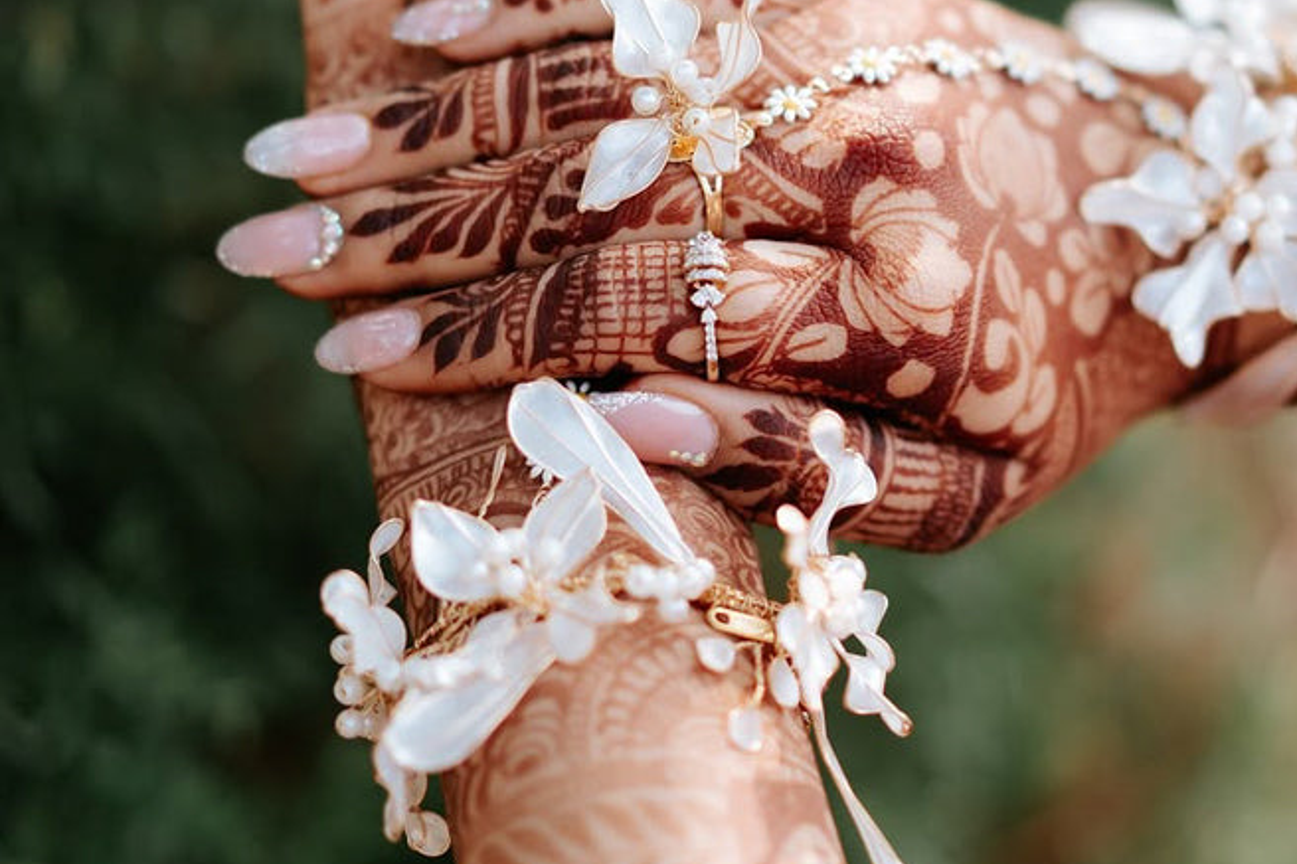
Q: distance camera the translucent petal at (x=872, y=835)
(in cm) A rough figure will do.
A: The translucent petal at (x=872, y=835) sits about 45 cm away.
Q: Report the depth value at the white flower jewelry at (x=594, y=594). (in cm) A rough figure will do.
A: 44 cm from the camera.
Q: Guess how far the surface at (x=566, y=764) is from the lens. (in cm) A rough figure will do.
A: Around 45 cm.
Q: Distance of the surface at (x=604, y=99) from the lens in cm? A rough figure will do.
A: Approximately 51 cm.
